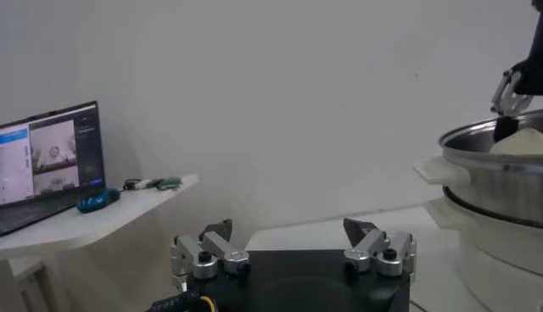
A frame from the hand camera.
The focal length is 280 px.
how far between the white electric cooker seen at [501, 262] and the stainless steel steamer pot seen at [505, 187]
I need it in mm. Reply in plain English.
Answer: The estimated distance from the stainless steel steamer pot seen at [505, 187] to the white electric cooker seen at [501, 262] is 95 millimetres.
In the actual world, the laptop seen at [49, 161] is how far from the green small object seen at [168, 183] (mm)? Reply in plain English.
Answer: The direct distance between the laptop seen at [49, 161] and the green small object seen at [168, 183] works out to 412 millimetres.
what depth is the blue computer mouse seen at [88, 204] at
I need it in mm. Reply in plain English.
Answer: In camera coordinates, the blue computer mouse seen at [88, 204] has a depth of 507 millimetres.
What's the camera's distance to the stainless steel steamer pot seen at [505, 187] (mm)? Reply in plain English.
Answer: The camera is separated from the stainless steel steamer pot seen at [505, 187] by 282 millimetres.
